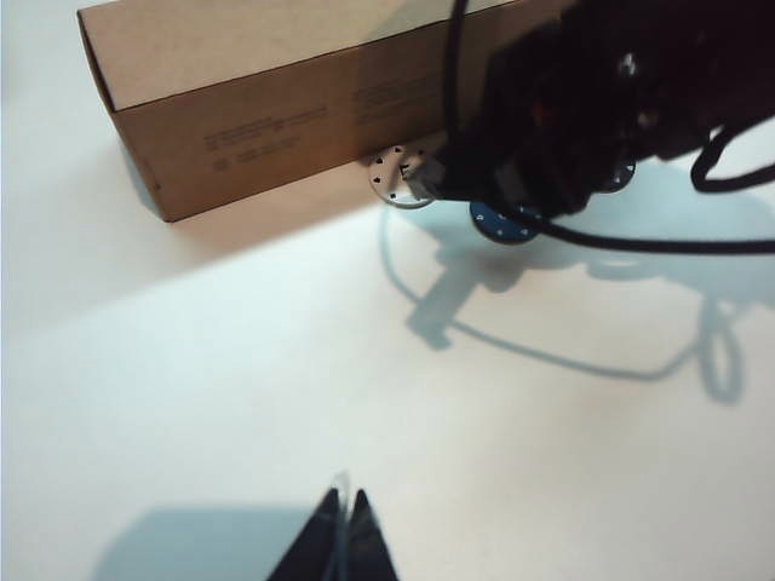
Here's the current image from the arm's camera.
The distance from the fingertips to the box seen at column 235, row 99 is eighteen centimetres.
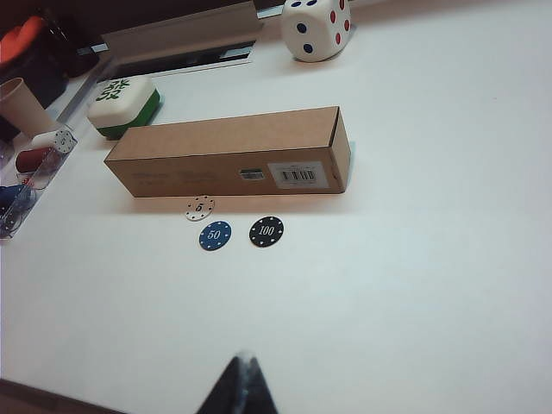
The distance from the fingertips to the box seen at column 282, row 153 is thirty-two centimetres.
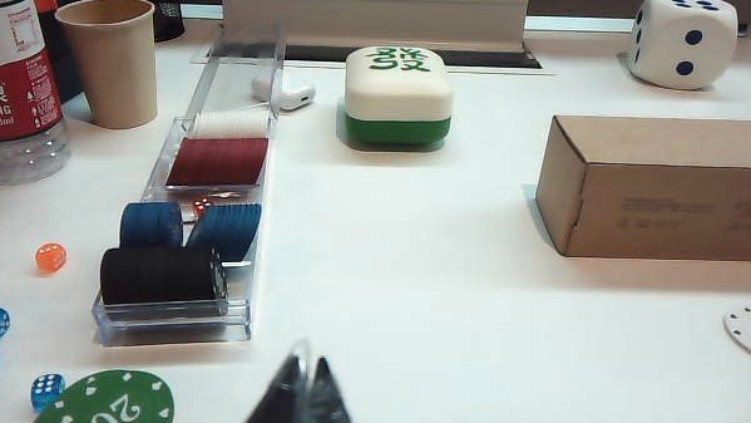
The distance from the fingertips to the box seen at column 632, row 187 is twenty-nine centimetres.
